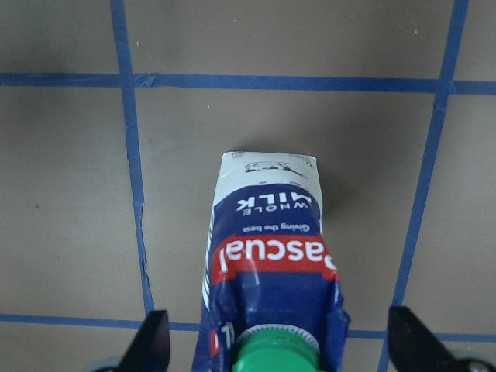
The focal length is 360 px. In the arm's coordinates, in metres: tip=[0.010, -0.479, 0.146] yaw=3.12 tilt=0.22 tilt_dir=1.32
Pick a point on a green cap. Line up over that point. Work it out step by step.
Green cap: pixel (277, 350)
Spot straight below the gripper: (272, 197)
Gap right in the picture ≈ 0.000 m
Gap up in the picture ≈ 0.015 m, ignoring height (the point only appears below the landing spot because of the viewpoint)
Picture right, in the arm's axes = (cos(yaw), sin(yaw)) = (cos(3.12), sin(3.12)) = (-1.000, 0.022)
Picture up, in the arm's axes = (-sin(yaw), cos(yaw)) = (-0.022, -1.000)
Move = gap right * picture right + gap up * picture up = 0.000 * (-1.000, 0.022) + 0.015 * (-0.022, -1.000) = (0.000, -0.015) m
Goal = tip + move = (0.010, -0.479) + (0.000, -0.015) = (0.010, -0.494) m
Length of the move = sqrt(0.000^2 + (-0.015)^2) = 0.015 m
Lined up before moving (within 0.02 m)? 0.015 < 0.02, so yes
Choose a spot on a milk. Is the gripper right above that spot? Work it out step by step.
Milk: pixel (267, 232)
Spot straight below the gripper: (272, 197)
Gap right in the picture ≈ -0.004 m
Gap up in the picture ≈ 0.043 m, ignoring height (the point only appears below the landing spot because of the viewpoint)
Picture right, in the arm's axes = (cos(yaw), sin(yaw)) = (cos(3.12), sin(3.12)) = (-1.000, 0.022)
Picture up, in the arm's axes = (-sin(yaw), cos(yaw)) = (-0.022, -1.000)
Move = gap right * picture right + gap up * picture up = -0.004 * (-1.000, 0.022) + 0.043 * (-0.022, -1.000) = (0.003, -0.043) m
Goal = tip + move = (0.010, -0.479) + (0.003, -0.043) = (0.013, -0.522) m
Length of the move = sqrt(0.003^2 + (-0.043)^2) = 0.043 m
Lined up (within 0.02 m)? 0.043 >= 0.02, so no
